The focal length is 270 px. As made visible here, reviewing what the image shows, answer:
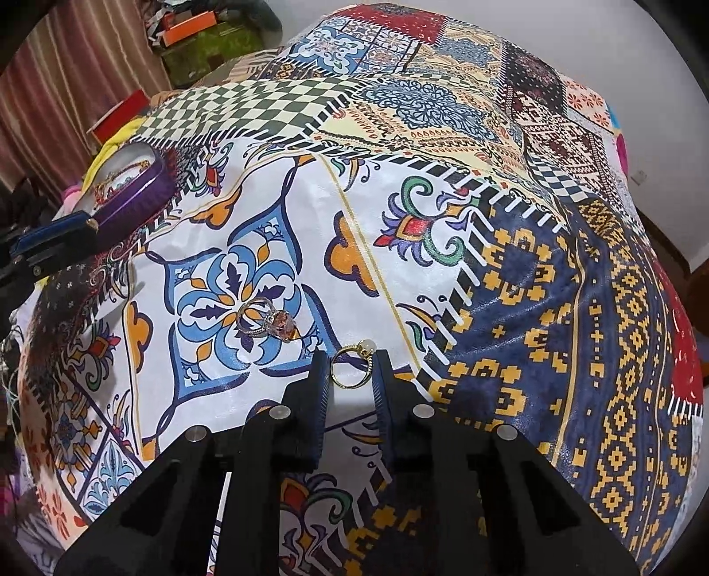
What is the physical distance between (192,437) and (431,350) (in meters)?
0.101

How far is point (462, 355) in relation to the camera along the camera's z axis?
112mm

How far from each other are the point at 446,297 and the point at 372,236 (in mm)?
45

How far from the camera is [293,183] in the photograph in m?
0.135

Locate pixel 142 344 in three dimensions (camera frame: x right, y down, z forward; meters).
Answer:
(-0.112, 0.029, 0.119)

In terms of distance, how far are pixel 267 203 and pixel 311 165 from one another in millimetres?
31

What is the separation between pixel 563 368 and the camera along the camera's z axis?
82 millimetres

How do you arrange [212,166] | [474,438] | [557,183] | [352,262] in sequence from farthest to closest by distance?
[557,183] → [212,166] → [352,262] → [474,438]

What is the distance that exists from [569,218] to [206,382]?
0.234m

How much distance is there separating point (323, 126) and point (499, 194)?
0.119 meters

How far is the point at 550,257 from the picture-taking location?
108 mm

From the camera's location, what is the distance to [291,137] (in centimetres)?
15.2

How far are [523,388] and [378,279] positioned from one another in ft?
0.267

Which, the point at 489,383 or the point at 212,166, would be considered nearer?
the point at 489,383

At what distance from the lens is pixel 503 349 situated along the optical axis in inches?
4.10

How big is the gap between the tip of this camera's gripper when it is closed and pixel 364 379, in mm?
16

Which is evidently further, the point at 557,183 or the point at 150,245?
the point at 557,183

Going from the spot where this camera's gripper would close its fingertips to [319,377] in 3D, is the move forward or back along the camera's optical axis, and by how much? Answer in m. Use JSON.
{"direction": "back", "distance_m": 0.031}

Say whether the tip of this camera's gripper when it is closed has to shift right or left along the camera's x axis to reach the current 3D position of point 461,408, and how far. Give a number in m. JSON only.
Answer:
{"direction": "right", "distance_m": 0.045}

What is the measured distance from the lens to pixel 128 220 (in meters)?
0.151

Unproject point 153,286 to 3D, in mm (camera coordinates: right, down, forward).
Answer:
(-115, -4, 135)

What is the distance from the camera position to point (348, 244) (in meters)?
0.131

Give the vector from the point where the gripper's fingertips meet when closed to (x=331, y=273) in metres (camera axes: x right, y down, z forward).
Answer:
(-0.008, -0.046, 0.001)

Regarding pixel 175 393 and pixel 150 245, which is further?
pixel 150 245

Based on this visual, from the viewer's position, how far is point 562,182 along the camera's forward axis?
181 millimetres

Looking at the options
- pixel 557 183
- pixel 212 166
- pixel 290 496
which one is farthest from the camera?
pixel 557 183

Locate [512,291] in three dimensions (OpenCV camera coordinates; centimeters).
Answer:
(7.8, -0.1, 11.0)
